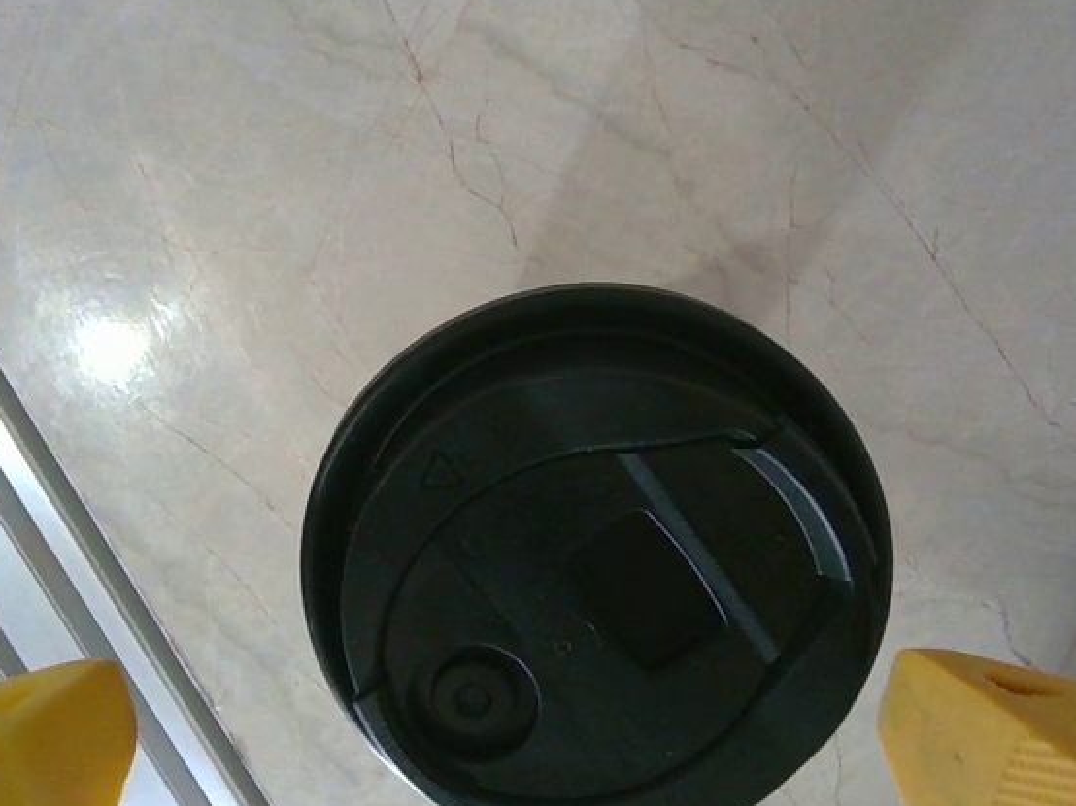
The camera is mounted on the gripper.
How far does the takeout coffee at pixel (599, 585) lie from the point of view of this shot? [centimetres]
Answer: Close to 10.2 cm.
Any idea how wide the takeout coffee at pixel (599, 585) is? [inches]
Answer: Somewhere near 3.1 in.
